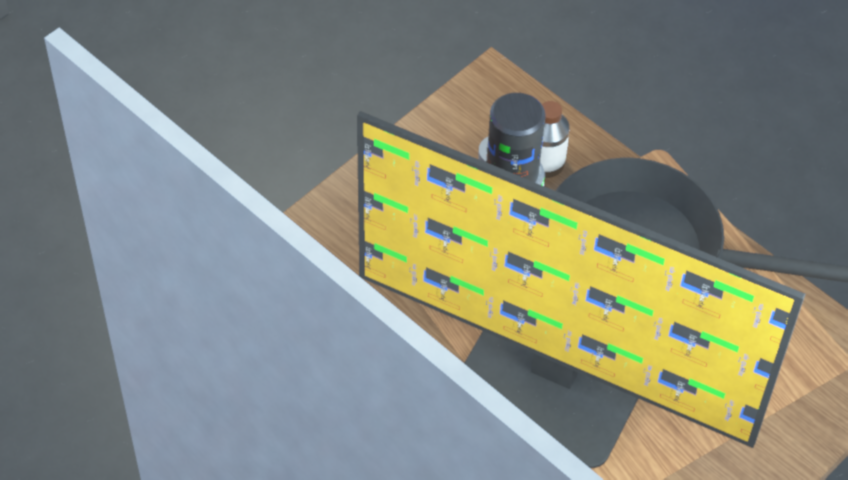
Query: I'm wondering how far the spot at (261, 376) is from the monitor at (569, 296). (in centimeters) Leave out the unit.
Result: 38
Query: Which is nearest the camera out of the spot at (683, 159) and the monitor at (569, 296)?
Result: monitor at (569, 296)
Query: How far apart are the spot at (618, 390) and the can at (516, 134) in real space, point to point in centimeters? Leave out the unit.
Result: 39
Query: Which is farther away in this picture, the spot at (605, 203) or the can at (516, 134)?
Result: spot at (605, 203)
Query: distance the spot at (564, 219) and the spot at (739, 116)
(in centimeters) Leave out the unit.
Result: 144
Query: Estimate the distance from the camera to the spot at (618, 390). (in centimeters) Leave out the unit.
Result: 244
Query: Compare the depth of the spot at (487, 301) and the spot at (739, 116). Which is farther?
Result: spot at (739, 116)
